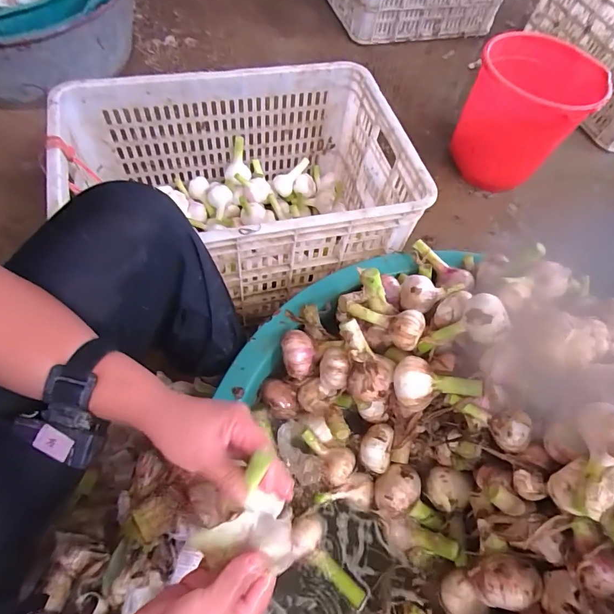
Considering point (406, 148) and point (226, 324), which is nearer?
point (226, 324)

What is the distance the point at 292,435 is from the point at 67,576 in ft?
0.951

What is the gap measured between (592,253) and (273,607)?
4.011 feet

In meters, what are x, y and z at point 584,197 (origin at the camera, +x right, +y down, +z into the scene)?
(0.818, -0.321, 1.173)

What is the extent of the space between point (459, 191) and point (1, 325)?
3.246 ft

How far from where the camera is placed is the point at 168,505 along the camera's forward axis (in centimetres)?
41.4

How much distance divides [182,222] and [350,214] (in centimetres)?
24.2

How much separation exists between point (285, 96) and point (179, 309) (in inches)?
20.41

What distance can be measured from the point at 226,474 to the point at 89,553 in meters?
0.266

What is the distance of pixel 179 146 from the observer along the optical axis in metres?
0.776

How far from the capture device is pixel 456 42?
4.604 feet

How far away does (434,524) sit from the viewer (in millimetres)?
479

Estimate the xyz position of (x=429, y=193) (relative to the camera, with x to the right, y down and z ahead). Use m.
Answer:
(0.181, -0.168, 0.592)

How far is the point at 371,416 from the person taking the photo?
1.682ft

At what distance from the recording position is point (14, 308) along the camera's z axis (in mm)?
331

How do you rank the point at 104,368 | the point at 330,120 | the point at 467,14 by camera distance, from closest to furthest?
the point at 104,368
the point at 330,120
the point at 467,14

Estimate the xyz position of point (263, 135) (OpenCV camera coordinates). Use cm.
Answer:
(-9.0, -35.1, 81.7)

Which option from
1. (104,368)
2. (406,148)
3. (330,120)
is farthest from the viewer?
(330,120)

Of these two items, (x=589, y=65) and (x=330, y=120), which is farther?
(x=589, y=65)

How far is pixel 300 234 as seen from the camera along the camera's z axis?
0.574 metres

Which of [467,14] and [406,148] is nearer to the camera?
[406,148]

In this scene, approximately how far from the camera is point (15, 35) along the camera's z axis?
82.3cm

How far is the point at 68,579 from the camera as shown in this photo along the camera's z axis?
43.6 cm
